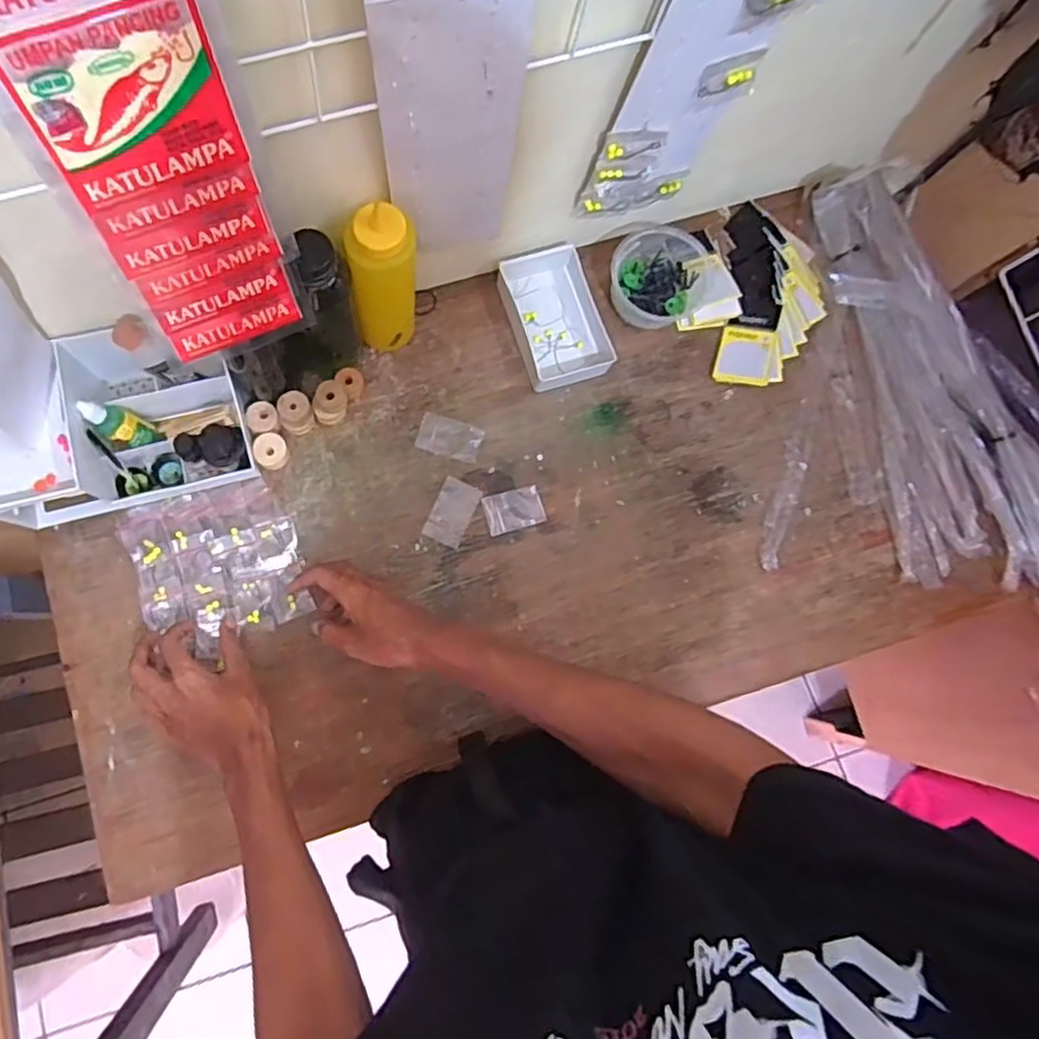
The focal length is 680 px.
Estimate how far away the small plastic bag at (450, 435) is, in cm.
70.5
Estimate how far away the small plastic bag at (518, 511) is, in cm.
69.1
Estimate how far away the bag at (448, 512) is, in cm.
69.1
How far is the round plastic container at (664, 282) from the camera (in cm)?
71.3
